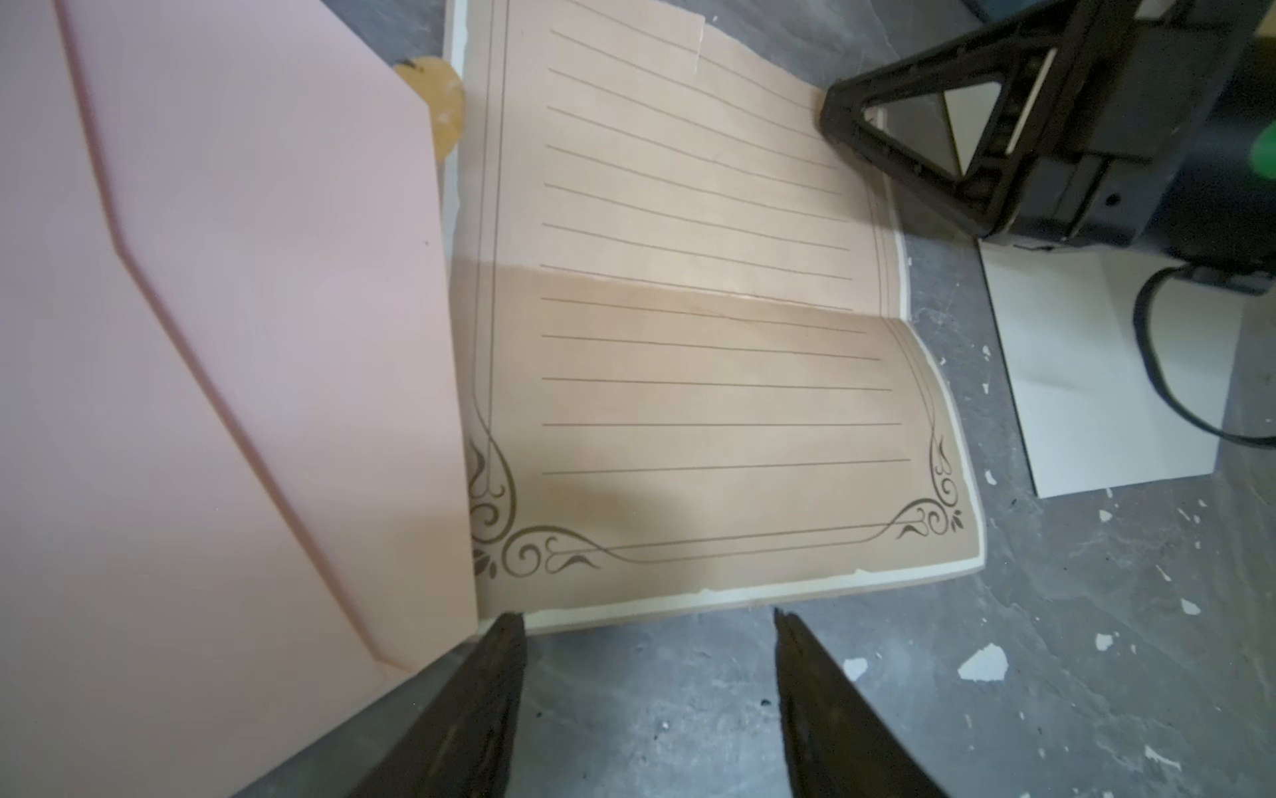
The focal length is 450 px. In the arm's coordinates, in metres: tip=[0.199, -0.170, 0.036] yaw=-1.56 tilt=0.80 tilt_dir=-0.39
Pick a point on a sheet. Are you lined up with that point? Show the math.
Sheet: pixel (715, 436)
Going straight down, the gripper lands at: (602, 611)
Error right in the image ≈ 0.036 m
Error up in the image ≈ 0.046 m
Image right, in the arm's axes = (cos(yaw), sin(yaw)) = (cos(-1.56), sin(-1.56)) = (0.011, -1.000)
Image up, in the arm's axes = (-sin(yaw), cos(yaw)) = (1.000, 0.011)
Move = error right × image right + error up × image up = 0.036 × (0.011, -1.000) + 0.046 × (1.000, 0.011) = (0.046, -0.035) m
Target = tip + move = (0.199, -0.170) + (0.046, -0.035) = (0.245, -0.205) m
Length of the move = √(0.046² + (-0.035)²) = 0.058 m
Lined up (within 0.02 m)? 0.058 ≥ 0.02, so no
